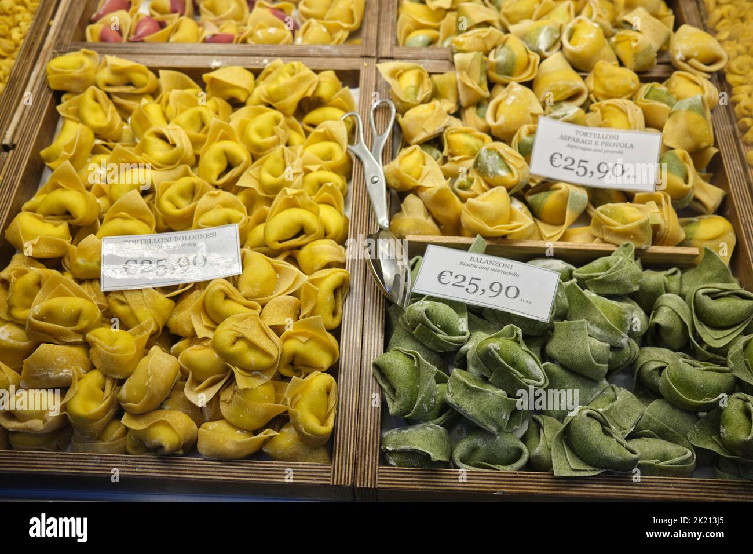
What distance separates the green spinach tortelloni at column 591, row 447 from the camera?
50.4 centimeters
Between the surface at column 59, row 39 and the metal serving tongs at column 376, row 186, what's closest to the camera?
The metal serving tongs at column 376, row 186
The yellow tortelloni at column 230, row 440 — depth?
51.9 centimeters
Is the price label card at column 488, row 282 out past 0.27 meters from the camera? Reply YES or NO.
YES
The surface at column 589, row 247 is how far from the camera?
59.3 centimeters
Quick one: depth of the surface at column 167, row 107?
67.2 centimeters
